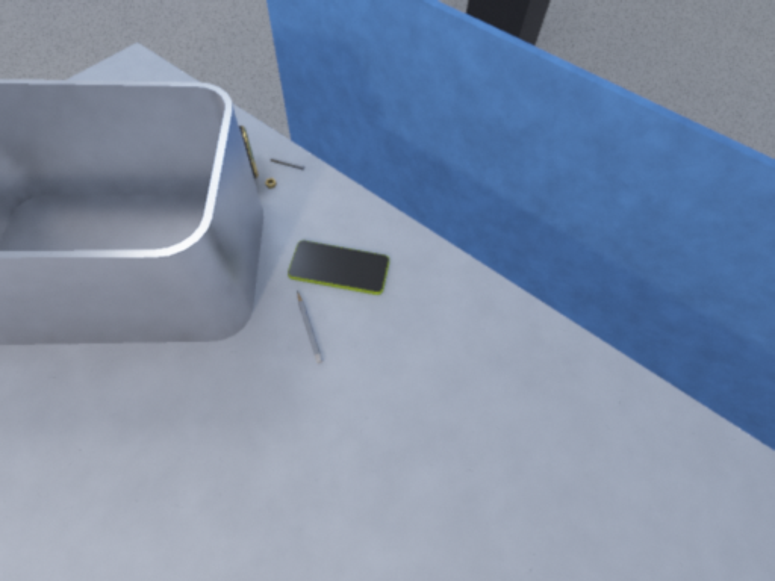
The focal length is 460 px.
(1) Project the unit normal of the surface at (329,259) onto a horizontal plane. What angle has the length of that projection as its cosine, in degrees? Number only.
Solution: 90
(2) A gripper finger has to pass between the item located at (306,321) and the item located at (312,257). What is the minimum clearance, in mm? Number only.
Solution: 17
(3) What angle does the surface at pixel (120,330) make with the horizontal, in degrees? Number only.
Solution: 90
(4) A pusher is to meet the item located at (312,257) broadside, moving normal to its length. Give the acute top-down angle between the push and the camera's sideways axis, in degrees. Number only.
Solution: 84
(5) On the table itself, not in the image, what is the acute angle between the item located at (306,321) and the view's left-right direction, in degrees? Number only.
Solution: 69
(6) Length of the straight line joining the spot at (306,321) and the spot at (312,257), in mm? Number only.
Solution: 107
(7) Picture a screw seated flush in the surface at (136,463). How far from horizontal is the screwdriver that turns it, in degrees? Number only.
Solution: 90
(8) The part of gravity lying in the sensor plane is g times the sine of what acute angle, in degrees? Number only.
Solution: 30
